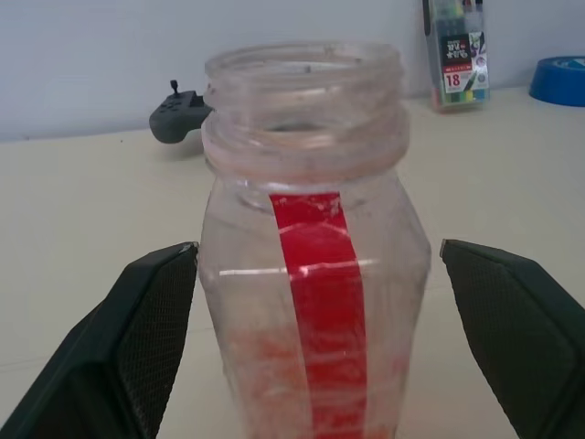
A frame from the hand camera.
Prompt: Which one is deeper in the image, pixel [29, 362] or pixel [473, 93]? Tell me briefly.
Response: Pixel [473, 93], it's more distant.

Prompt: Pixel [157, 306] is how far from pixel [29, 362]? Tell me briefly.
Response: Roughly 19.0 cm.

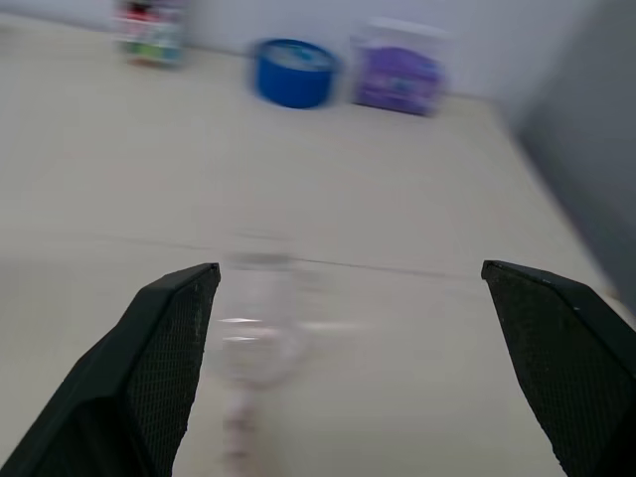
Prompt: Which one is deeper in the image, pixel [530, 390] or pixel [427, 99]? Tell me briefly.
Response: Pixel [427, 99], it's more distant.

Prompt: Pixel [582, 381] is how far from pixel [546, 352]? Tell me briefly.
Response: Roughly 1.0 cm.

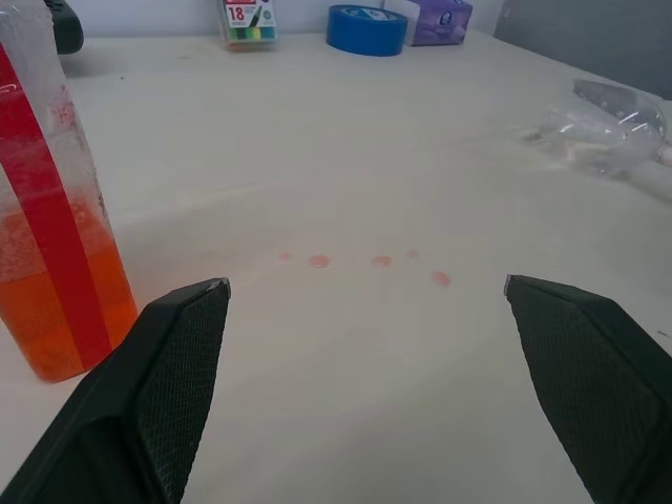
Prompt: Which one is deeper in the image, pixel [68, 150] or pixel [634, 481]? Tell me briefly.
Response: Pixel [68, 150], it's more distant.

Prompt: Pixel [34, 344] is how far from pixel [558, 423]? Tell me briefly.
Response: Roughly 17.5 cm.

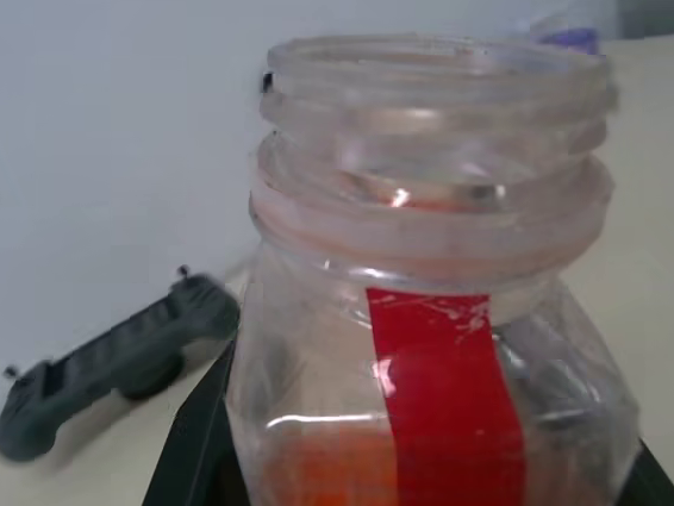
Prompt: Which one is deeper in the image, pixel [41, 469] or pixel [429, 408]? Tell me briefly.
Response: Pixel [41, 469], it's more distant.

Prompt: Pixel [349, 453] is how far from pixel [429, 408]? Tell me briefly.
Response: Roughly 1.4 cm.

